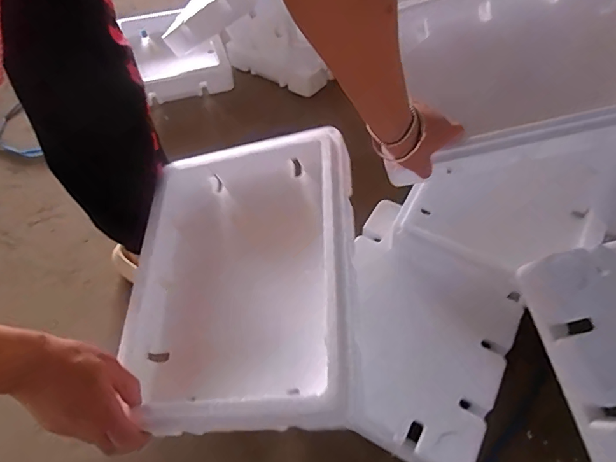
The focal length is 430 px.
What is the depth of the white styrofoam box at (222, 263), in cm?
51.4
